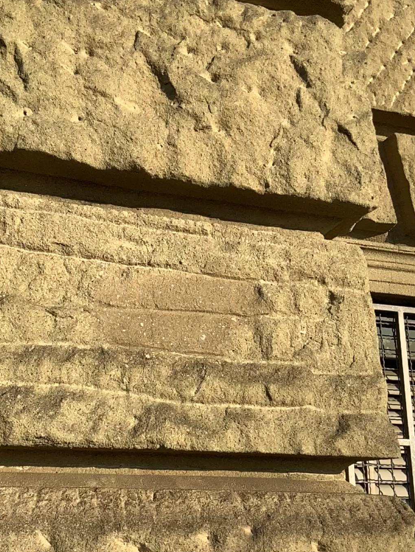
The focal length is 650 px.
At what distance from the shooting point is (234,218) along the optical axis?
1355 mm

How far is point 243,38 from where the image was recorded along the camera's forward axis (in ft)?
4.57

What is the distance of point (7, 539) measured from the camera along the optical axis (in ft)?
2.99

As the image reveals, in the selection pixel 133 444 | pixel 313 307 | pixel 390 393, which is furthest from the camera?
pixel 390 393

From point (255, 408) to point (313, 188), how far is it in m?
0.48

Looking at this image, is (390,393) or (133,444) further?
(390,393)

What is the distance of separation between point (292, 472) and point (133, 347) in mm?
406

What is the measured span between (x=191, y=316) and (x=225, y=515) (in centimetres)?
35

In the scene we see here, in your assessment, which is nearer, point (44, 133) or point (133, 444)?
point (133, 444)

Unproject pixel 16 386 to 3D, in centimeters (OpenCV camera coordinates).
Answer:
(-30, 17, 101)

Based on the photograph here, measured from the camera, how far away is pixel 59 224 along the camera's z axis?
116 cm

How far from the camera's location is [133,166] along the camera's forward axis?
4.01ft

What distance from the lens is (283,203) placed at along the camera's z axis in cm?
138

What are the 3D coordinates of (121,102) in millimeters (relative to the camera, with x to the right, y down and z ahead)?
(-165, -331, 1256)

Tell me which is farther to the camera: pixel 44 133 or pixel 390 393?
pixel 390 393

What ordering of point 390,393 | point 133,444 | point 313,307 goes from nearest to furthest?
point 133,444 → point 313,307 → point 390,393

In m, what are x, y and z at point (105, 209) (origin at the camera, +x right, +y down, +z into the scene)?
(-0.19, -0.12, 1.21)

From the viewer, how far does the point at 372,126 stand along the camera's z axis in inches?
64.7

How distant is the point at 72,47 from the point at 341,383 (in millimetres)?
815

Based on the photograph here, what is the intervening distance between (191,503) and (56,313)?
1.26ft

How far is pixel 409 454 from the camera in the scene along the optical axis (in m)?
1.85

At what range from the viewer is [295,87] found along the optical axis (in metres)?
1.40

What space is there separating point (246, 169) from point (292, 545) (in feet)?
2.31
